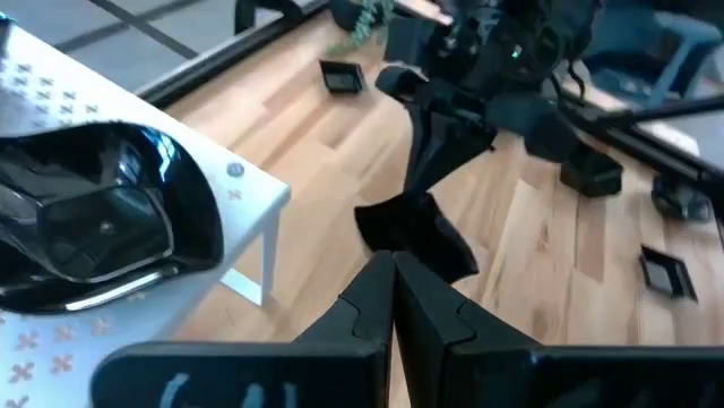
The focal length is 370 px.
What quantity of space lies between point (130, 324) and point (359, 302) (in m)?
0.119

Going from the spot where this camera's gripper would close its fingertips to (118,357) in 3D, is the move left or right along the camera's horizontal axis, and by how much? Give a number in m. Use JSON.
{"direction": "left", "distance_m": 0.033}

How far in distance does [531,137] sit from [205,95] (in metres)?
0.380

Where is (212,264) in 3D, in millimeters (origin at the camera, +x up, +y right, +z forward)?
(-23, -62, 150)

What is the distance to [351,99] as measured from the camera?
516mm

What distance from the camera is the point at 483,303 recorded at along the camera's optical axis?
1.232 feet

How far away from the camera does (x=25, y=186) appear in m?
0.138

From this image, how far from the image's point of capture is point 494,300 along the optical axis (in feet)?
1.248

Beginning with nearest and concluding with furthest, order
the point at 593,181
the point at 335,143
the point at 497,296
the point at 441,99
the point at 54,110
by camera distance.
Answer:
the point at 54,110 → the point at 441,99 → the point at 497,296 → the point at 335,143 → the point at 593,181

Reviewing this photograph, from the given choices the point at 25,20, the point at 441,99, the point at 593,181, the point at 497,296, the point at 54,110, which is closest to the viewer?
the point at 54,110

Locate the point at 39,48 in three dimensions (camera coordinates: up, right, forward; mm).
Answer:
(94, -193, 215)

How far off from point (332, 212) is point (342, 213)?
11 millimetres

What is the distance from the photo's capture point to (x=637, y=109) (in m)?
0.582

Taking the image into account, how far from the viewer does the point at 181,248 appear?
151 mm

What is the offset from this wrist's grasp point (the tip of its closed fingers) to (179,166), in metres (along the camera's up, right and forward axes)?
(0.037, -0.093, 0.053)

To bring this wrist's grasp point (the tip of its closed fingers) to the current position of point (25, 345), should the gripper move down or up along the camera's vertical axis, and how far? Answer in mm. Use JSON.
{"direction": "down", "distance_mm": 31}

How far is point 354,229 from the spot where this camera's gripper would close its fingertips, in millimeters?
278

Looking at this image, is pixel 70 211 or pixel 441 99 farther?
pixel 441 99

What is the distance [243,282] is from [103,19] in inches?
84.07

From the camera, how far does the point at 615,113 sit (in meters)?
0.599

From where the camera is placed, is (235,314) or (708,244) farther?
(708,244)

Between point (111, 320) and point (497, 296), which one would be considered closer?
point (111, 320)

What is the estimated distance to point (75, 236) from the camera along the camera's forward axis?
5.33 inches

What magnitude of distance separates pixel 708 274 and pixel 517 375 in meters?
0.644

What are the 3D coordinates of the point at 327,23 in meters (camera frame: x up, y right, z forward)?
(0.312, -0.063, 0.618)

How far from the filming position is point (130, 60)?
5.505 ft

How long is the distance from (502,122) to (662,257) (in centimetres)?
40.5
